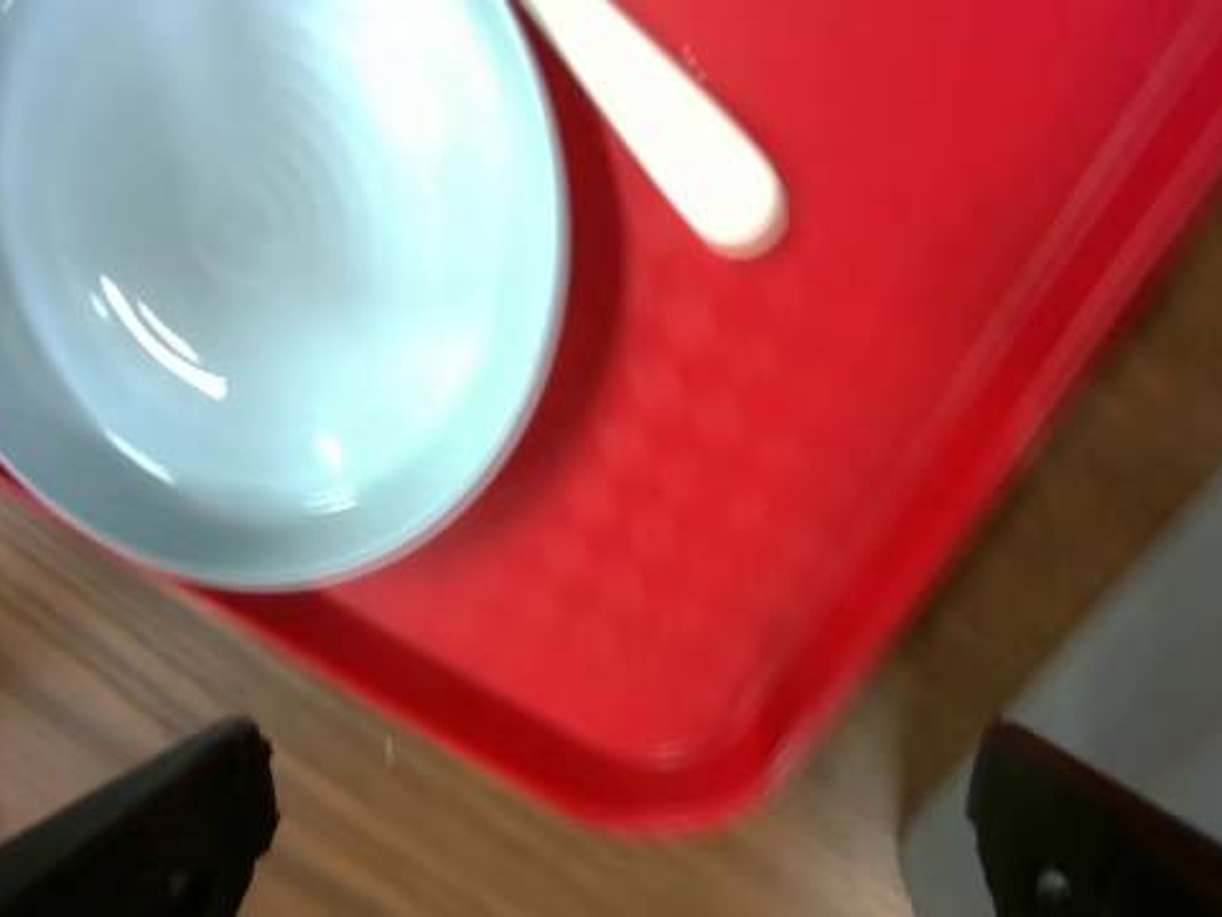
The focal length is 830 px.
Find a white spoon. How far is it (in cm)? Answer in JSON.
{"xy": [709, 166], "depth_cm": 18.6}
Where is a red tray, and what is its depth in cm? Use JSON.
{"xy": [630, 635], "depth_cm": 22.8}
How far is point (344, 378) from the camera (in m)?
0.223
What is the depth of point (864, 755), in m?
0.225
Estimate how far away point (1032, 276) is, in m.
0.187
